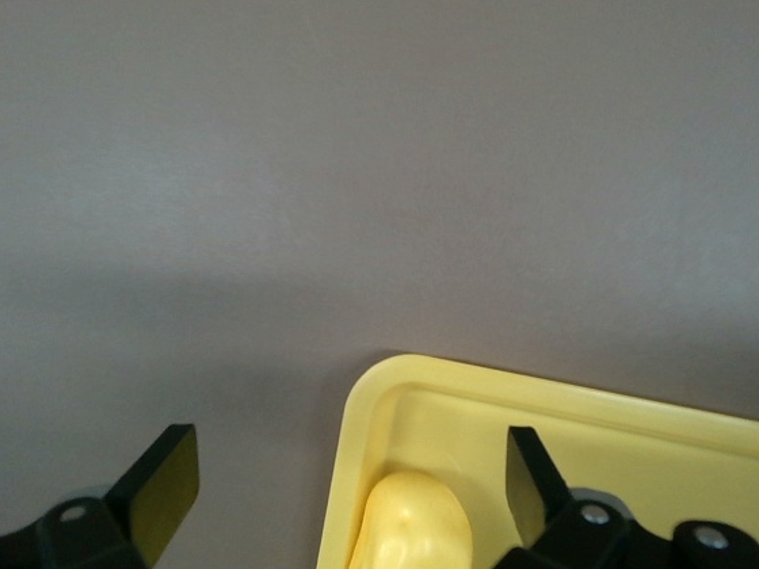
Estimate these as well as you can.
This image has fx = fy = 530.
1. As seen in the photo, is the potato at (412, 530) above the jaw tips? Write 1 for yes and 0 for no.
0
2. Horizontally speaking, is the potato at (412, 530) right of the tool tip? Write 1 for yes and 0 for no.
1
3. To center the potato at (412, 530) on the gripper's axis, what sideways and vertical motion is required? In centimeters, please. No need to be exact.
right by 2 cm and down by 8 cm
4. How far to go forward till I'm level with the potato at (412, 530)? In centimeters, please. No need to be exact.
9 cm
